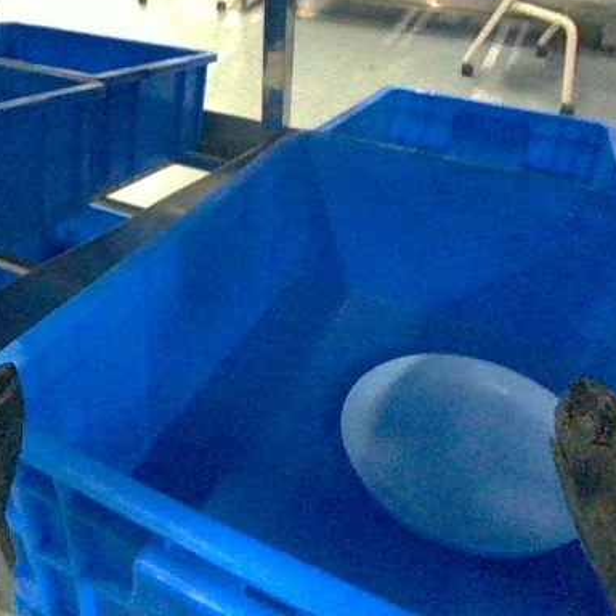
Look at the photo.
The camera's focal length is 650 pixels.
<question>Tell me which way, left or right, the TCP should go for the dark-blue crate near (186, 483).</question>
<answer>left</answer>
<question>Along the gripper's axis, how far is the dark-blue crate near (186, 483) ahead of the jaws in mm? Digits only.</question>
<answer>228</answer>
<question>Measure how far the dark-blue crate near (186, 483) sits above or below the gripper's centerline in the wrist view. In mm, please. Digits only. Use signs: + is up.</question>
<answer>-299</answer>
